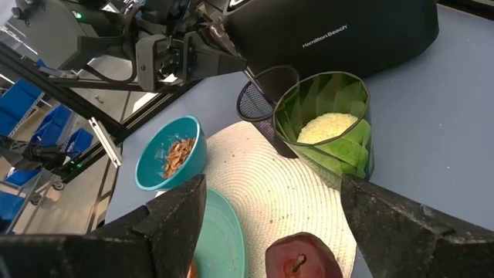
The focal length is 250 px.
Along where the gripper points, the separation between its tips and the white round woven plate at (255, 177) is 23 cm.
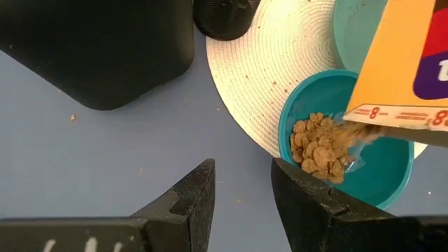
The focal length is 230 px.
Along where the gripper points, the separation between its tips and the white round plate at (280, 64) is 23 cm.
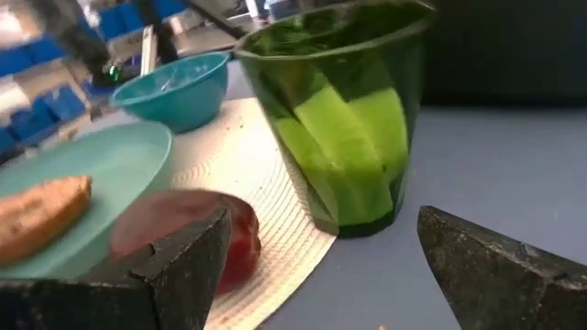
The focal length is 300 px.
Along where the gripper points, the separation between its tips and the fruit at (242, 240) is 3 cm.
